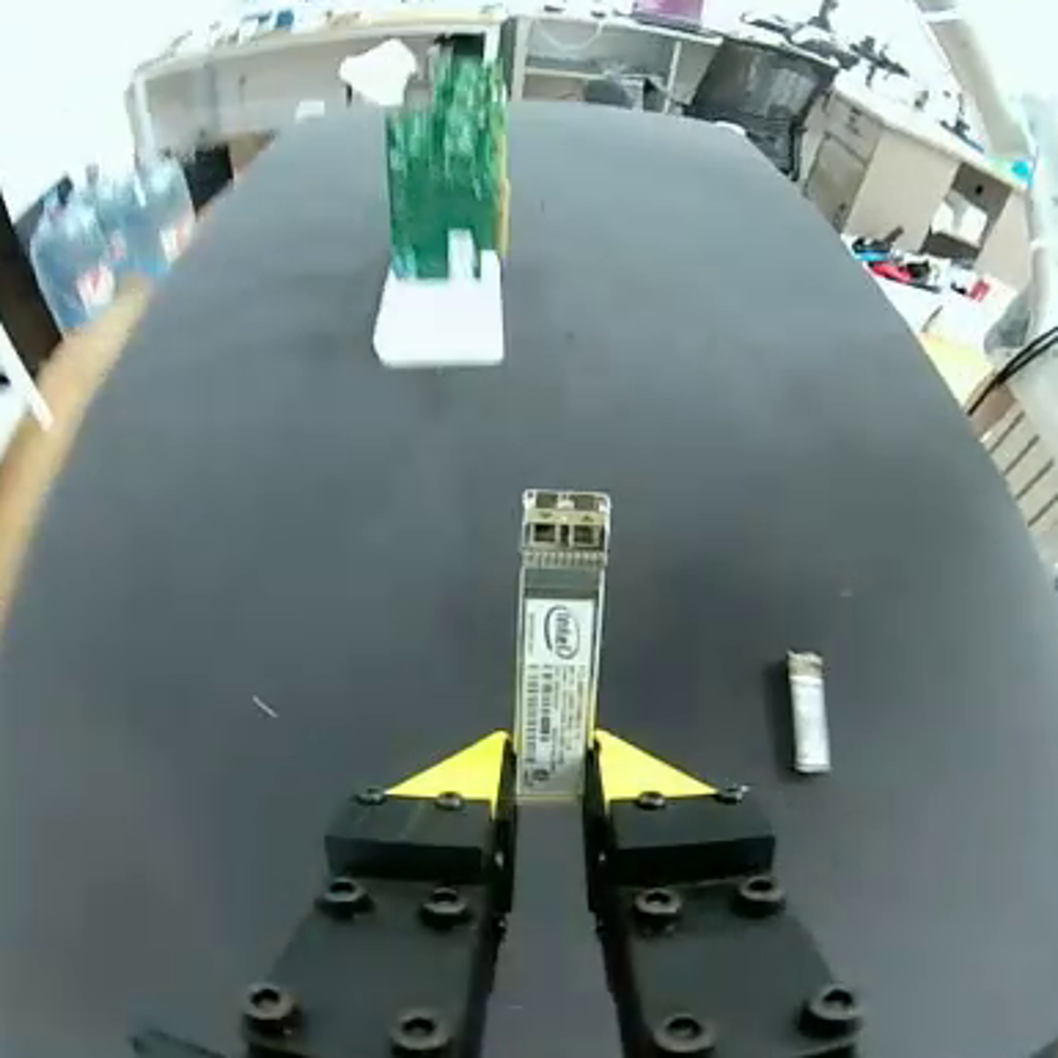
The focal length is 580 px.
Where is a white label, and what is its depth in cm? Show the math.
Position in the image: (556, 713)
Endpoints: (520, 695), (591, 700)
Size in pixels = √((591 - 520)² + (700 - 695)²) = 71 px
True size ≈ 1.3 cm
Depth = focal length · true size / size in pixels = 580 · 1.3 / 71 = 10.6 cm
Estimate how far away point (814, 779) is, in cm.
22.5
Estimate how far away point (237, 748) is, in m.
0.211
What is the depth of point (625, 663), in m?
0.253
